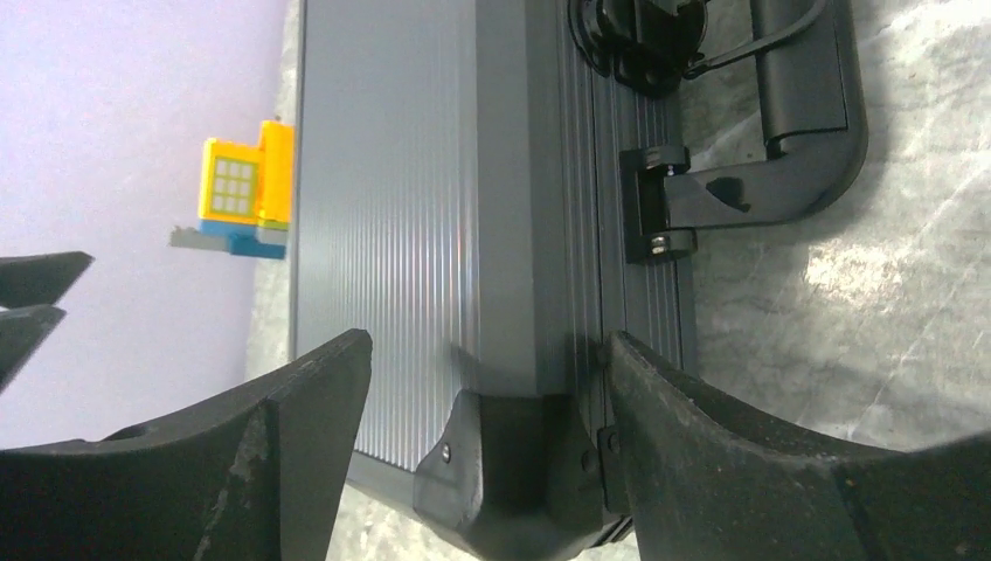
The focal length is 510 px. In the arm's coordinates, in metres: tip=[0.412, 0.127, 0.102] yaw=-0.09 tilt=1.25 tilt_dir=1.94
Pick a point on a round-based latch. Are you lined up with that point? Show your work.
Round-based latch: at (638, 40)
Spot straight below the gripper: (485, 341)
Offset right in the image ≈ 0.028 m
Offset up in the image ≈ 0.097 m
Image right, in the arm's axes = (cos(yaw), sin(yaw)) = (cos(-0.09), sin(-0.09)) = (0.996, -0.090)
Image up, in the arm's axes = (-sin(yaw), cos(yaw)) = (0.090, 0.996)
Move = offset right × image right + offset up × image up = 0.028 × (0.996, -0.090) + 0.097 × (0.090, 0.996) = (0.037, 0.094) m
Target = tip + move = (0.412, 0.127) + (0.037, 0.094) = (0.449, 0.221) m
Distance to move = √(0.037² + 0.094²) = 0.101 m
Lined up (within 0.02 m)? 0.101 ≥ 0.02, so no
